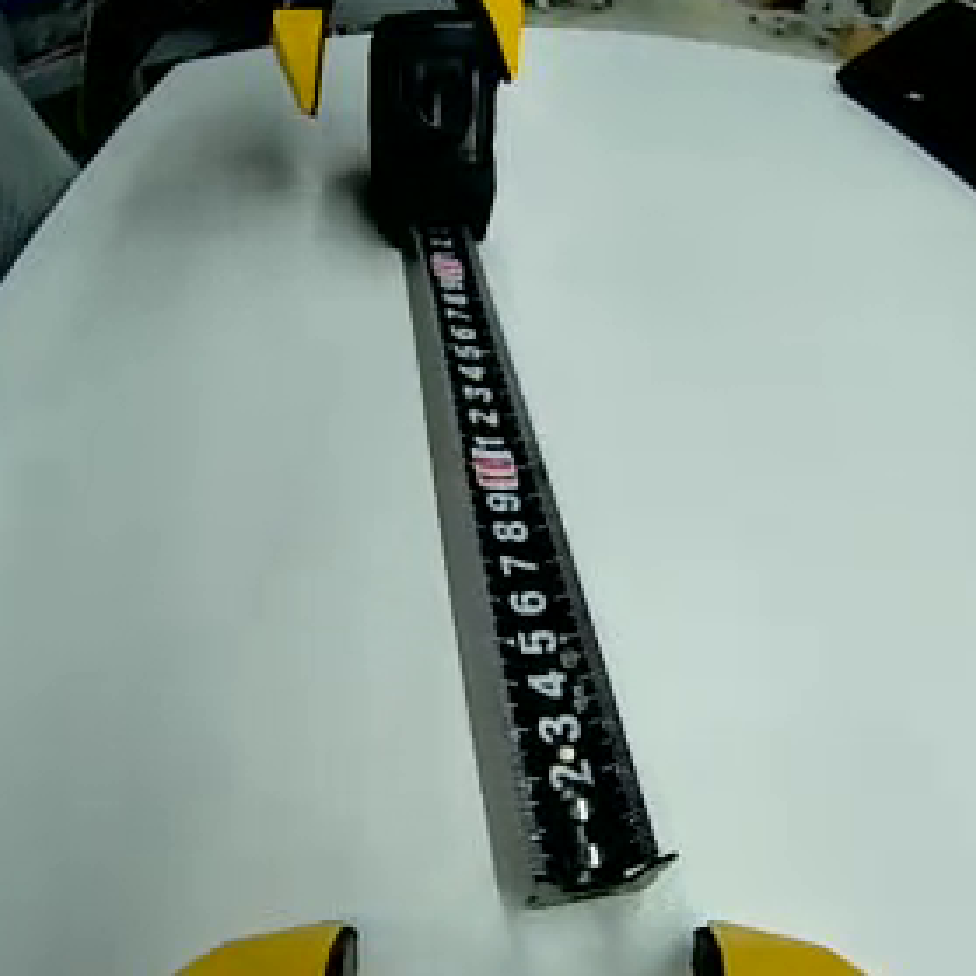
The true width of the tape measure at pixel 543,715 is 2.6 centimeters.
The camera is separated from the tape measure at pixel 543,715 by 13.8 centimeters.
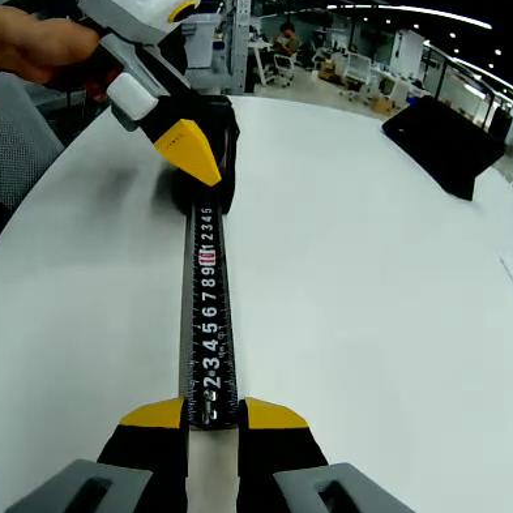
The camera is separated from the tape measure at pixel 209,381 by 11.5 centimeters.
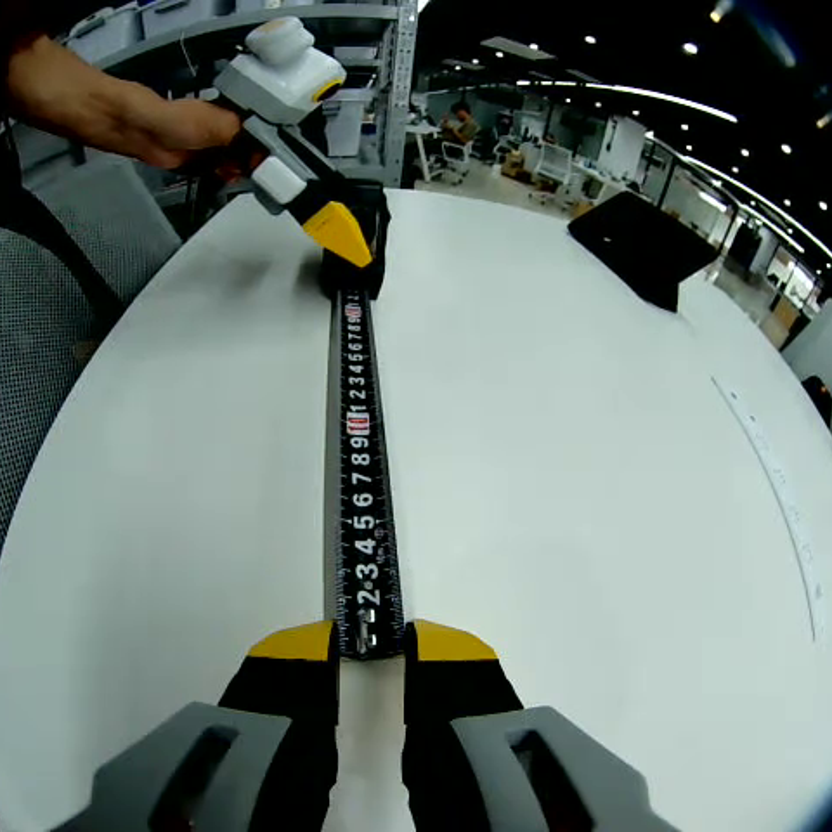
The camera is separated from the tape measure at pixel 366,564 by 12.0 centimeters.
